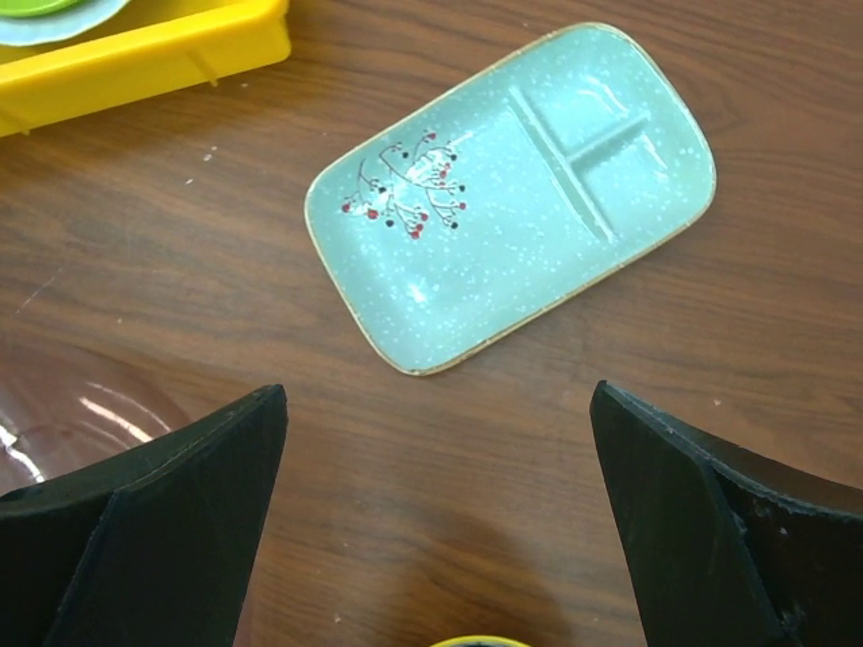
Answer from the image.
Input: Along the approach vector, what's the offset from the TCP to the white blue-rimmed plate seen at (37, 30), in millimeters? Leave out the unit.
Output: 245
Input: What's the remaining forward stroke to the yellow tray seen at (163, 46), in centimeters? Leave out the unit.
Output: 21.3
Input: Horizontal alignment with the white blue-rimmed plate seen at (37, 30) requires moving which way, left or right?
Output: left
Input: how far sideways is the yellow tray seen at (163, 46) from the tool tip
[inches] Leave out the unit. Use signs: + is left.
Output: 5.8
